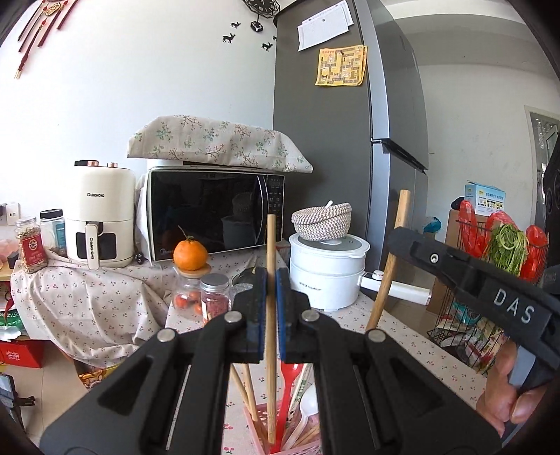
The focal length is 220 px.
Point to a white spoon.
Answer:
[308,406]

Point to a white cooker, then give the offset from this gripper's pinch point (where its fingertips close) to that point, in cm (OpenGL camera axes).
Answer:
(326, 273), offset (13.8, -9.8, -38.1)

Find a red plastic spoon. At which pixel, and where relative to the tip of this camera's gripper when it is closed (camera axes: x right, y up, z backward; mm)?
(289, 385), offset (21, -152, -59)

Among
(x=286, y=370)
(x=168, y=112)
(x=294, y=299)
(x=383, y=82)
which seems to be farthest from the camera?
(x=168, y=112)

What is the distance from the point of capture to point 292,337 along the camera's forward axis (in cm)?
7.1

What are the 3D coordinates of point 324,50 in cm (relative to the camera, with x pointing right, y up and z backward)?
(23.8, 74.0, -70.5)

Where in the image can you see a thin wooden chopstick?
(270, 242)

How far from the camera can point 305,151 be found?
0.886 metres

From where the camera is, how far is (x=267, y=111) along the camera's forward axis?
1.025 metres

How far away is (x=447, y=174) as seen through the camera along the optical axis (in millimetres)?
2030

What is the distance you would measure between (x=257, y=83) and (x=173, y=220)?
85.1cm

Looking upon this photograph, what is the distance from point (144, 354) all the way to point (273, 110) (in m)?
1.147

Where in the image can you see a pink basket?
(257, 422)

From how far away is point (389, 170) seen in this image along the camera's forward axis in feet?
2.007

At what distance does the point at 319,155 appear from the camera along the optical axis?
0.831 m

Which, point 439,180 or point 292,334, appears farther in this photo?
point 439,180

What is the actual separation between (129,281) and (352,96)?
951 mm

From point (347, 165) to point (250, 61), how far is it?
76.6 centimetres

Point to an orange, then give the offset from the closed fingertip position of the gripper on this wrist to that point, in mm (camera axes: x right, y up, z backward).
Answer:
[190, 254], offset (-181, -44, -330)

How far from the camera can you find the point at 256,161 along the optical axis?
636mm

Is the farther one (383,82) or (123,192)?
(383,82)

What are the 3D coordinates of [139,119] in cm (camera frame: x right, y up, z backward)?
(-52.5, 40.2, -67.9)

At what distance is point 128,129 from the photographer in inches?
26.01
